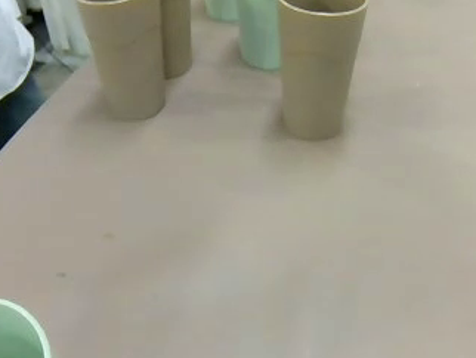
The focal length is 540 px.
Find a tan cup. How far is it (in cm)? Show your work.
Location: (325, 65)
Edge pixels: (281, 59), (355, 56)
Span in pixels = sqrt((355 - 281)**2 + (59 - 56)**2) = 74 px
Actual span ~ 7.2 cm
Distance = focal length * actual span / span in pixels = 540 * 7.2 / 74 = 52.5 cm
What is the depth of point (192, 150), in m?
0.569
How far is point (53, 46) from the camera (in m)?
2.293
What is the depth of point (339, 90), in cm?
51.8
